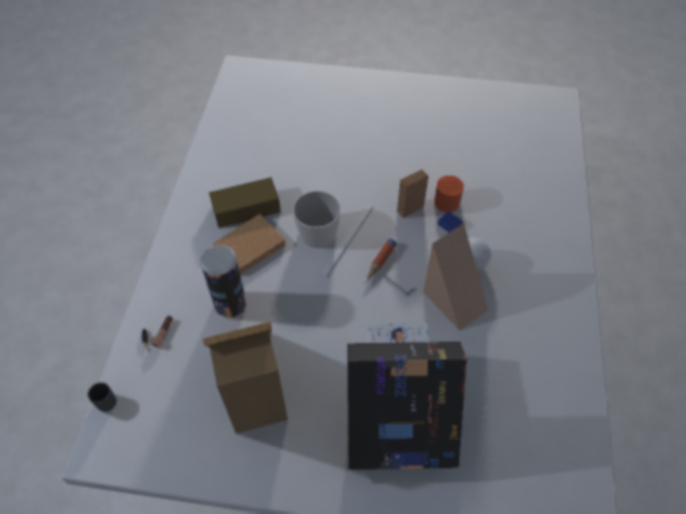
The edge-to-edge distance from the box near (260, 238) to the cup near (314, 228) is 26 millimeters.
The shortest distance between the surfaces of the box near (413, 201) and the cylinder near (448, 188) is 21 millimeters.
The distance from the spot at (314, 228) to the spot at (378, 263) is 123 millimeters.
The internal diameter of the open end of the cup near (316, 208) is 77 millimeters.
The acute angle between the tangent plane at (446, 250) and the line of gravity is 33 degrees.
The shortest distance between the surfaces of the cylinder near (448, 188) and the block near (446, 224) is 8 millimeters.
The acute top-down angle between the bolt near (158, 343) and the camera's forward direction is 18 degrees.
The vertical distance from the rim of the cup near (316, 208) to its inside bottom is 60 millimeters.
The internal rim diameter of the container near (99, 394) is 29 millimeters.
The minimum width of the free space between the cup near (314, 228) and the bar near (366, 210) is 14 millimeters.
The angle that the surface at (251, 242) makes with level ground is 0 degrees.
